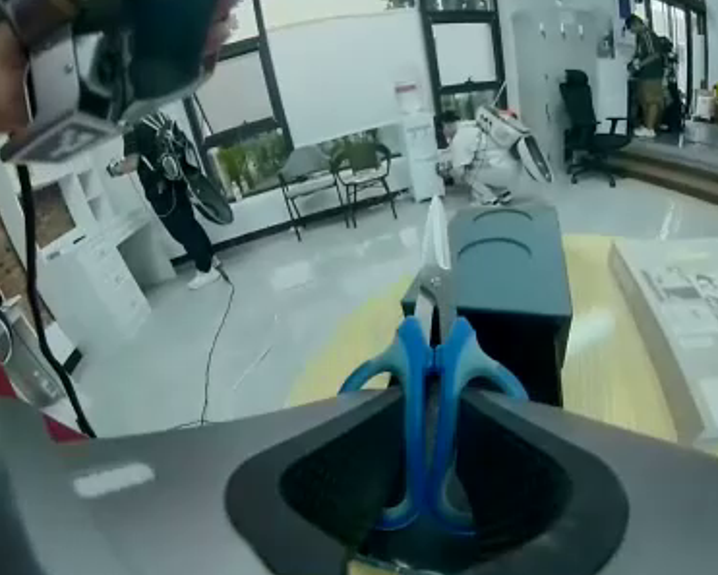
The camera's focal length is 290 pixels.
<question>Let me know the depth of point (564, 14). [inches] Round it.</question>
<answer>around 64 inches</answer>
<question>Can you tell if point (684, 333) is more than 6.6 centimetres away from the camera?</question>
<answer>yes</answer>
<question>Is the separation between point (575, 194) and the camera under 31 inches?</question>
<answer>no</answer>
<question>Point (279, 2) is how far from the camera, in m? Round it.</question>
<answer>around 2.09 metres</answer>
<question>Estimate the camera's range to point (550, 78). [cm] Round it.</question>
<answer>around 195 centimetres</answer>
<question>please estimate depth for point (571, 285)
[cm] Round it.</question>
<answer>around 30 centimetres</answer>
